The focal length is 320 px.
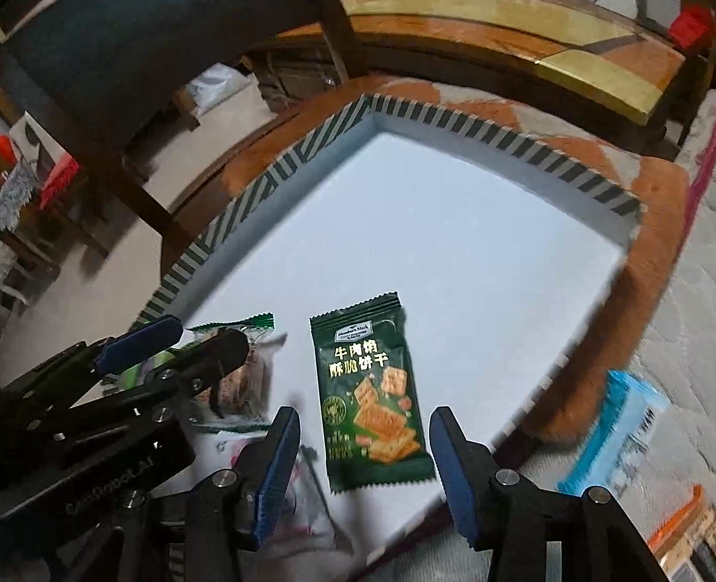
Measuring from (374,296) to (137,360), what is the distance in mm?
139

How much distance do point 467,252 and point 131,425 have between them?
0.177m

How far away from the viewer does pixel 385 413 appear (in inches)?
5.80

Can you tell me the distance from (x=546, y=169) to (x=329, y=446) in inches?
7.75

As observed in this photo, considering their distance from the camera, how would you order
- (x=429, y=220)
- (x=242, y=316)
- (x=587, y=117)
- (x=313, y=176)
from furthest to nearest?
(x=587, y=117)
(x=313, y=176)
(x=242, y=316)
(x=429, y=220)

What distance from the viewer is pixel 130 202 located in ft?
0.964

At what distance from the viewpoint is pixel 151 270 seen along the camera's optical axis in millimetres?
985

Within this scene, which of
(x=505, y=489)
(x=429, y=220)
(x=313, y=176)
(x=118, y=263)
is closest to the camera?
(x=505, y=489)

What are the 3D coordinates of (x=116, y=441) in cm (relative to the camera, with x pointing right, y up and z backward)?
(-7.6, -4.4, -7.2)

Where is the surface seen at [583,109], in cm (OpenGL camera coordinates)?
(29.9, 25.7, -30.6)

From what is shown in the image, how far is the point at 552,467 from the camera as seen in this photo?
135mm

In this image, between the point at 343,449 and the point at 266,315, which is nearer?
the point at 343,449

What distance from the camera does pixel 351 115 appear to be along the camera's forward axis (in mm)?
239

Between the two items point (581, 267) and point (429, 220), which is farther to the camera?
point (429, 220)

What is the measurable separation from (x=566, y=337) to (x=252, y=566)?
0.712ft

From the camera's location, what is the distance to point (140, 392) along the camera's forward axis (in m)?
0.092

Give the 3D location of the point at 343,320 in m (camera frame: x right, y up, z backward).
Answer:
(-0.008, -0.017, -0.179)

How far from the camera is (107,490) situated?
56 mm

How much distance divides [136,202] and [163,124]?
230.1 centimetres

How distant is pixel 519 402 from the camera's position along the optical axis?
5.20 inches

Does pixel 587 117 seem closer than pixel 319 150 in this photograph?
No

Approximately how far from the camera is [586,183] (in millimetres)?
139

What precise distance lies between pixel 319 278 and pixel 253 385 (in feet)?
0.254
